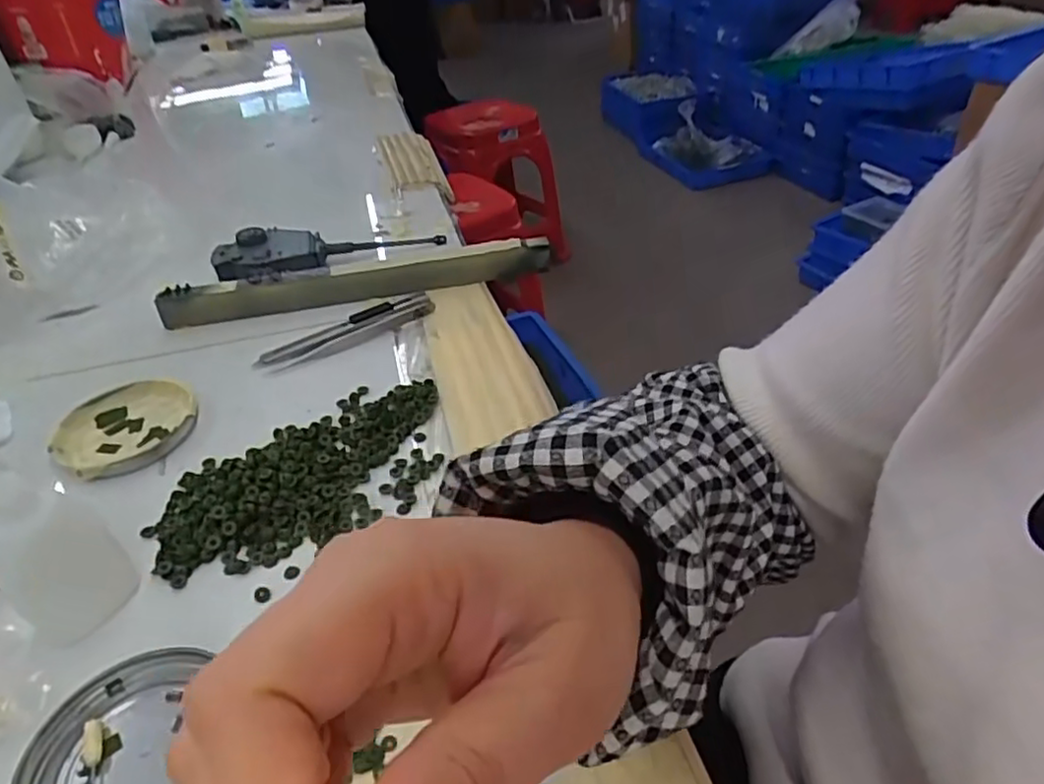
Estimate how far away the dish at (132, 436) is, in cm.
40.5
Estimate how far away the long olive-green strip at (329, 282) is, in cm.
51.0
